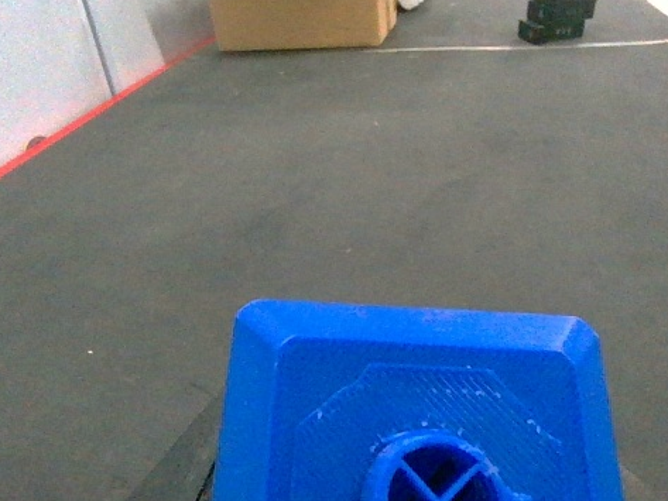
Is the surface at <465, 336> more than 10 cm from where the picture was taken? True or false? False
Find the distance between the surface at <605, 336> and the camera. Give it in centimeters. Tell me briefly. 51.0 cm.
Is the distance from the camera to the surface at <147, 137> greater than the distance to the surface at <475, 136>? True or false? True
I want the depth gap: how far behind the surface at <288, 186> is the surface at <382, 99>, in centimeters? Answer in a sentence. The surface at <382, 99> sits 29.7 cm further back.
